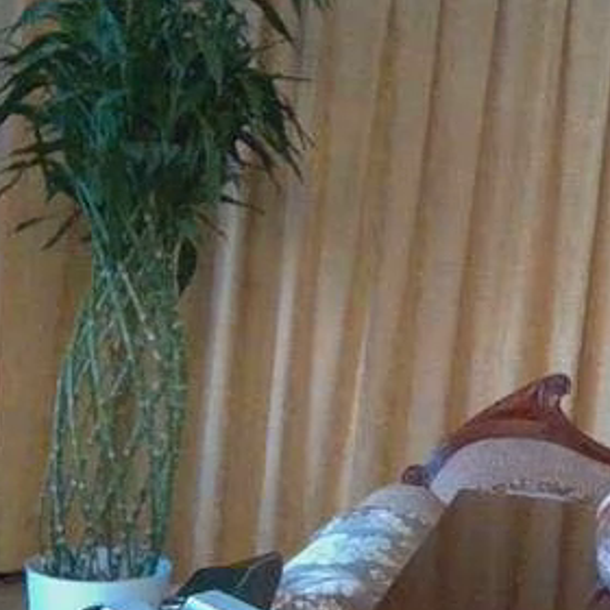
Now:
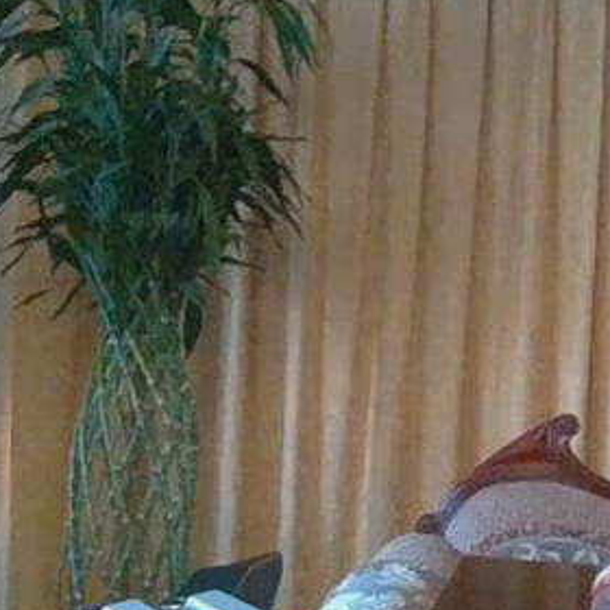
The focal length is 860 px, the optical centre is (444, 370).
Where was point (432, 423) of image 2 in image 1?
[422, 379]
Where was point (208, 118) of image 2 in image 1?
[214, 51]
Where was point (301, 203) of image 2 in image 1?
[303, 146]
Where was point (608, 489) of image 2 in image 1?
[596, 450]
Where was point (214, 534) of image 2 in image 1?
[198, 477]
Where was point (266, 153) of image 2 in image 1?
[271, 92]
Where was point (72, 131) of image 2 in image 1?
[73, 55]
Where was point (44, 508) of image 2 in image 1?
[27, 443]
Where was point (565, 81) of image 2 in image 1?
[576, 40]
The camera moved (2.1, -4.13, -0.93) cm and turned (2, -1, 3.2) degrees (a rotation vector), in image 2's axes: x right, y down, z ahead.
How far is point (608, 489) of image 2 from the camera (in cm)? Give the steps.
Same point in image 1: (596, 450)
Lens distortion: small
Corrected for the turn = (596, 450) rotated by (-2, 1, -3.2) degrees = (617, 472)
Shift in y = 472 - 489 = -17 px
Pixels from centre = 472 - 370 = 102 px
Depth = (focal length * move down - pixels from centre * move ahead) / shift = (860 * (-4.13) - 102 * (-0.93)) / (-17) = (-3551.8 - (-94.86)) / (-17) = -3456.94 / (-17) = 203.3 cm
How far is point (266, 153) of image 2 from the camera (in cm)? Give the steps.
Same point in image 1: (271, 92)
Lens distortion: small
Corrected for the turn = (271, 92) rotated by (-2, 1, -3.2) degrees = (274, 135)
Shift in y = 135 - 153 = -18 px
Pixels from centre = 135 - 370 = -235 px
Depth = (focal length * move down - pixels from centre * move ahead) / shift = (860 * (-4.13) - (-235) * (-0.93)) / (-18) = (-3551.8 - 218.55) / (-18) = -3770.35 / (-18) = 209.5 cm
